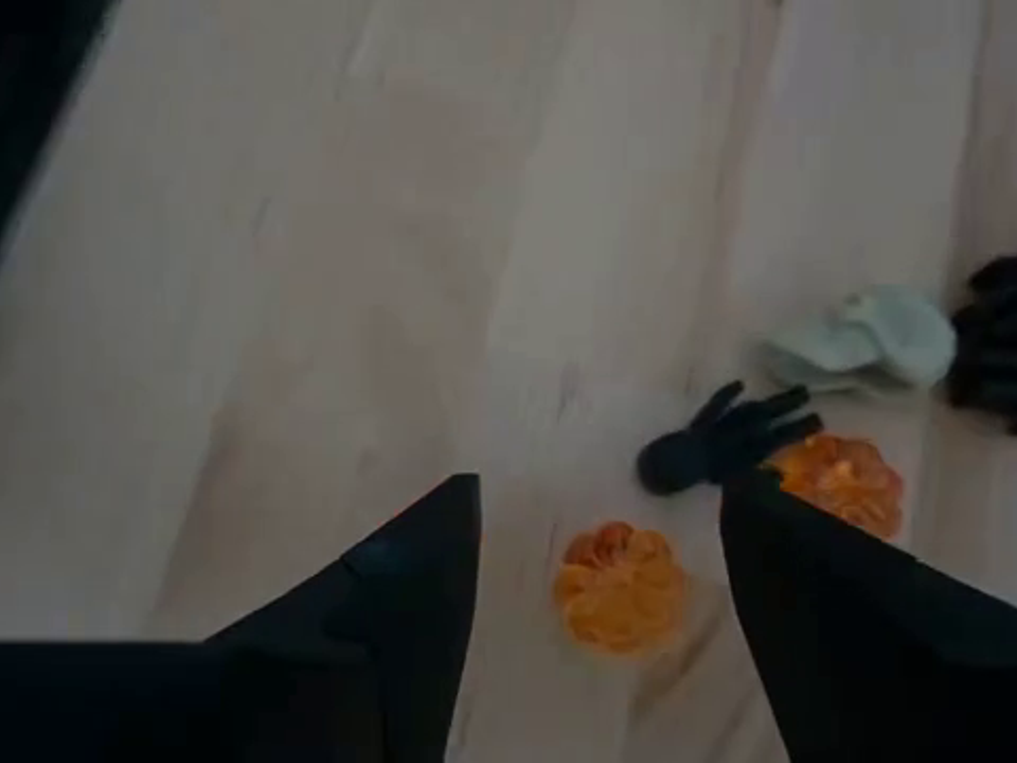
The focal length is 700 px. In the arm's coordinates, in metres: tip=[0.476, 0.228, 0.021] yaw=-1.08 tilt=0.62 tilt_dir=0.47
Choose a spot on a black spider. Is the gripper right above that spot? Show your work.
Black spider: at (725, 441)
Spot straight below the gripper: (579, 514)
Error right in the picture ~ 0.026 m
Error up in the picture ~ 0.013 m
Picture right, in the arm's axes = (cos(yaw), sin(yaw)) = (cos(-1.08), sin(-1.08)) = (0.471, -0.882)
Picture up, in the arm's axes = (-sin(yaw), cos(yaw)) = (0.882, 0.471)
Move = error right * picture right + error up * picture up = 0.026 * (0.471, -0.882) + 0.013 * (0.882, 0.471) = (0.024, -0.017) m
New position = tip + move = (0.476, 0.228) + (0.024, -0.017) = (0.500, 0.211) m
Distance to move = sqrt(0.024**2 + (-0.017)**2) = 0.029 m
Lined up (within 0.02 m)? 0.029 >= 0.02, so no
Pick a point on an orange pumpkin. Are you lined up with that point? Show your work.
Orange pumpkin: at (621, 588)
Spot straight below the gripper: (579, 514)
Error right in the picture ~ 0.007 m
Error up in the picture ~ -0.013 m
Picture right, in the arm's axes = (cos(yaw), sin(yaw)) = (cos(-1.08), sin(-1.08)) = (0.471, -0.882)
Picture up, in the arm's axes = (-sin(yaw), cos(yaw)) = (0.882, 0.471)
Move = error right * picture right + error up * picture up = 0.007 * (0.471, -0.882) + (-0.013) * (0.882, 0.471) = (-0.008, -0.012) m
New position = tip + move = (0.476, 0.228) + (-0.008, -0.012) = (0.468, 0.216) m
Distance to move = sqrt((-0.008)**2 + (-0.012)**2) = 0.014 m
Lined up (within 0.02 m)? 0.014 < 0.02, so yes
